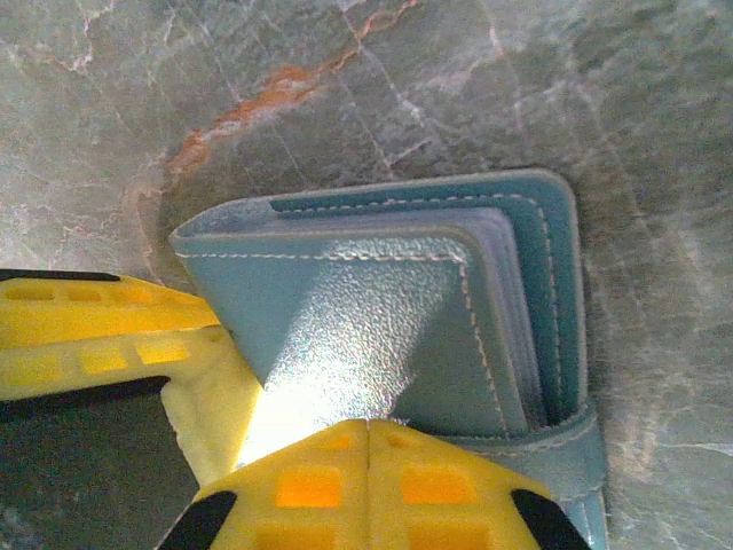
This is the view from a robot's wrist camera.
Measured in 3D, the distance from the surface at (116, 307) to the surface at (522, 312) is 4.1 inches.
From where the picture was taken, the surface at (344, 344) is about 3.3 inches away.
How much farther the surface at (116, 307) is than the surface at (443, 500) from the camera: 1.9 inches.
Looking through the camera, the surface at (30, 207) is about 6.3 inches away.
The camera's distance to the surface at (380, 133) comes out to 2.9 inches.
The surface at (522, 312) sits 2.8 inches from the camera.
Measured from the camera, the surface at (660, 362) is 2.9 inches away.
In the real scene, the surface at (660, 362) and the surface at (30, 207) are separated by 7.7 inches, point to point.
